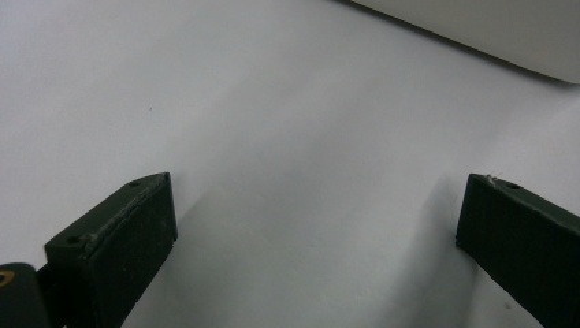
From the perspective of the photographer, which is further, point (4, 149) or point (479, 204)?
point (4, 149)

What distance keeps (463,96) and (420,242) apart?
0.070 meters

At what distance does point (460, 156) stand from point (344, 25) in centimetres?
8.3

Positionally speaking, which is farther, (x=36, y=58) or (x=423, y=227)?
(x=36, y=58)

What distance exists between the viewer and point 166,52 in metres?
0.139

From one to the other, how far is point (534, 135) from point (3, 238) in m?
0.203

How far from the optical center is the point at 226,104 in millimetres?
126

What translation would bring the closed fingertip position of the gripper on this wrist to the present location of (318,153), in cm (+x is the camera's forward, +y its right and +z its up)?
(0.3, 0.1, 1.2)

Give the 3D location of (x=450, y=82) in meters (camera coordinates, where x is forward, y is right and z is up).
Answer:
(0.132, 0.072, 0.037)

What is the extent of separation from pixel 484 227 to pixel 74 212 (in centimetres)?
13.3

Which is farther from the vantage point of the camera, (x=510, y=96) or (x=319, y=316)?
(x=510, y=96)

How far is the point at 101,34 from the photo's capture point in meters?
0.143

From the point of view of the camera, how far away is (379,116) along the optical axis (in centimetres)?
12.4

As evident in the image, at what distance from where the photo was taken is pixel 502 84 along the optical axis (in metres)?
0.132

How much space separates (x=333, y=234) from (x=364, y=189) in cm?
2.1

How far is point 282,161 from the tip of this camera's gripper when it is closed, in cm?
1.5

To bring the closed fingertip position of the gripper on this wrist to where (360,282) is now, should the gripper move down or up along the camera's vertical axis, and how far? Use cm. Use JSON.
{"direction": "down", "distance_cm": 3.1}

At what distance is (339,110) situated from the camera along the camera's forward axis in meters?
0.125

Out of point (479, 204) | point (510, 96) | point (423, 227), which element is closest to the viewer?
point (479, 204)

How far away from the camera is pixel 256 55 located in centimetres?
13.8

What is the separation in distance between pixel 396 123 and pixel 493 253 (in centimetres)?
6.1

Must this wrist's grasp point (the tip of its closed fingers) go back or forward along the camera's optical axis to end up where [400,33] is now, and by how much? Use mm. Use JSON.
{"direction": "forward", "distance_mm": 32}

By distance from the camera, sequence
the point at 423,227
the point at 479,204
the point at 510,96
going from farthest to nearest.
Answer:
the point at 510,96 → the point at 423,227 → the point at 479,204

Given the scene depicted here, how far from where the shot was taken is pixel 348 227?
10.4 cm

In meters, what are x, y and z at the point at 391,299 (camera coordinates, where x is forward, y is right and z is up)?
(0.094, 0.032, -0.043)

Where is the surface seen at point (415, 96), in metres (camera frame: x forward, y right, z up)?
(0.129, 0.054, 0.030)

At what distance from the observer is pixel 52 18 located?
147 millimetres
